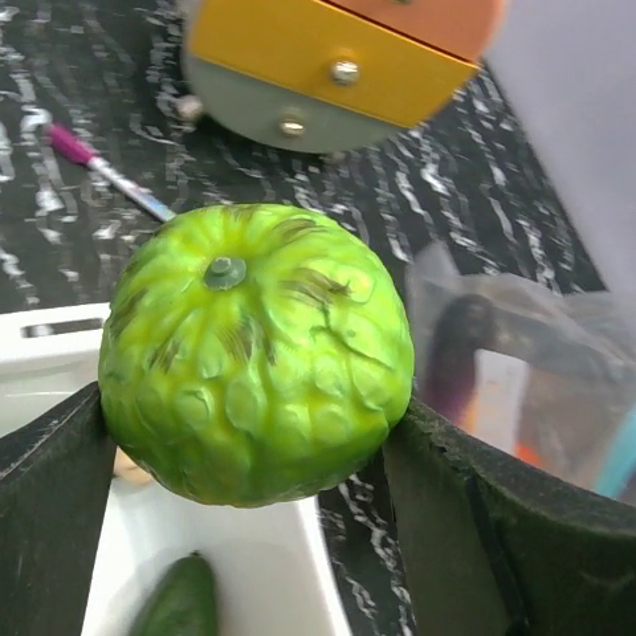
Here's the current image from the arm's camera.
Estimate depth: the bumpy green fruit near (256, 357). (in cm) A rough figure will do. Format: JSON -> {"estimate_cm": 10}
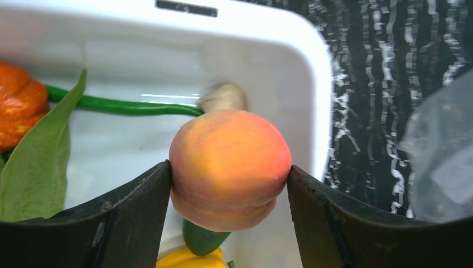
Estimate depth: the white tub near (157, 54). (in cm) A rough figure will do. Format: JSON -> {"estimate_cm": 19}
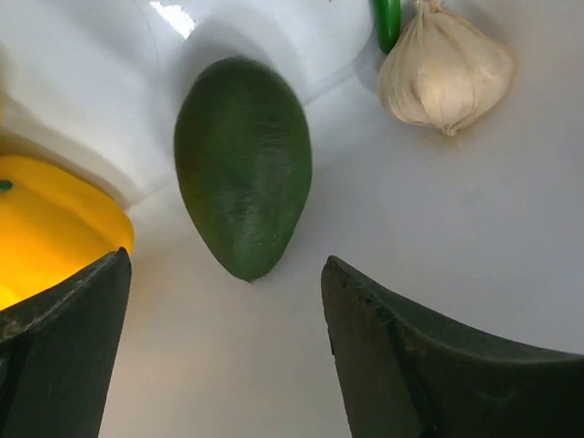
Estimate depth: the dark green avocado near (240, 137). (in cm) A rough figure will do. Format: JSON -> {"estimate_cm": 17}
